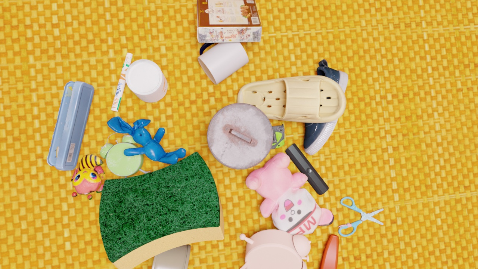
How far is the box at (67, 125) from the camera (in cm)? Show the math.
Edges: (81, 81), (59, 170)
True span across the line of sight: about 21.2 cm
Span in pixels = sqrt((81 - 59)^2 + (170 - 81)^2) = 92 px
Focal length: about 340 px
Distance from the camera = focal length * true span / span in pixels = 340 * 21.2 / 92 = 78.3 cm
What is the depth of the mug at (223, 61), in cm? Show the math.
Edges: (205, 72), (242, 46)
True span across the line of sight: about 11.2 cm
Span in pixels = sqrt((242 - 205)^2 + (72 - 46)^2) = 45 px
Distance from the camera = focal length * true span / span in pixels = 340 * 11.2 / 45 = 84.6 cm
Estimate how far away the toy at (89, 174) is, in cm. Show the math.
Edges: (88, 154), (88, 199)
True span across the line of sight: about 10.5 cm
Span in pixels = 199 - 154 = 45 px
Distance from the camera = focal length * true span / span in pixels = 340 * 10.5 / 45 = 79.3 cm
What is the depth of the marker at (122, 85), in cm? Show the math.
Edges: (130, 52), (114, 111)
True span across the line of sight: about 14.7 cm
Span in pixels = sqrt((130 - 114)^2 + (111 - 52)^2) = 61 px
Distance from the camera = focal length * true span / span in pixels = 340 * 14.7 / 61 = 81.9 cm
